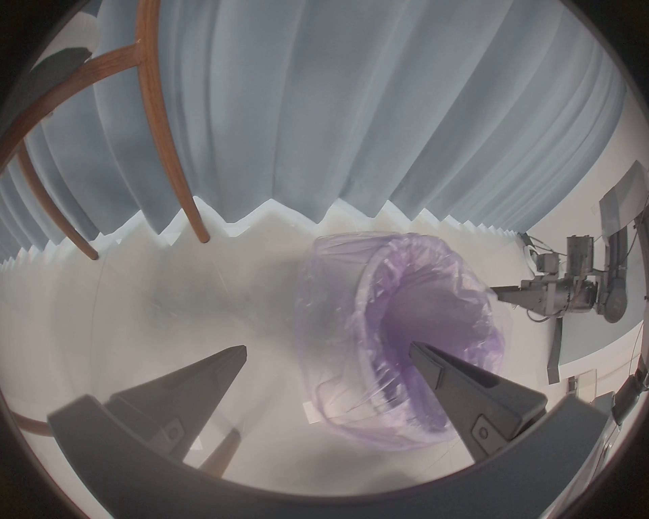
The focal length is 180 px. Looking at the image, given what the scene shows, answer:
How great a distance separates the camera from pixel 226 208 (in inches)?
14.17

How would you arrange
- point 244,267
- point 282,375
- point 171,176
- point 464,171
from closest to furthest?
point 171,176 → point 282,375 → point 244,267 → point 464,171

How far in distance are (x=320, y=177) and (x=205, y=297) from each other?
0.350 metres

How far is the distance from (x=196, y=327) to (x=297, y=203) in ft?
1.230

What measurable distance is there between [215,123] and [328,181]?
244 millimetres

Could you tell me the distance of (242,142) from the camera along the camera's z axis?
26.1 cm

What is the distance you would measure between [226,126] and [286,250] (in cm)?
28.7

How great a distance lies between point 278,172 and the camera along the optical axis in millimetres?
403

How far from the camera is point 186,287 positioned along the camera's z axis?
306mm

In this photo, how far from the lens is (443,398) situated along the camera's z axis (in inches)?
2.08

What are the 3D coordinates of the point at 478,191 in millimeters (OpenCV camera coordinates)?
(652, -290, 555)

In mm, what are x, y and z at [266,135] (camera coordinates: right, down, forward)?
(-118, -256, 302)

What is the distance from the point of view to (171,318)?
267 mm

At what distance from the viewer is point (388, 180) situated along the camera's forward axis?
0.420 m

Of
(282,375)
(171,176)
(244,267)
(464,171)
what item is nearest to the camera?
(171,176)

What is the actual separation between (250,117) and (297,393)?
1.630ft

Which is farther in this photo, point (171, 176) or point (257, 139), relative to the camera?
point (257, 139)

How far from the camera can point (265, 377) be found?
0.272 m

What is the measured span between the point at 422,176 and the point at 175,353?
2.497 ft

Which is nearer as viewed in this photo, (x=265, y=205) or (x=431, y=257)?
(x=431, y=257)

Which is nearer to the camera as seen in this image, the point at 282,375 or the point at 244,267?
the point at 282,375

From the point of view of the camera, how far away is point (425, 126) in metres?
0.276

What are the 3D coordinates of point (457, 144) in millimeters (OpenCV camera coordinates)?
(358, -311, 343)
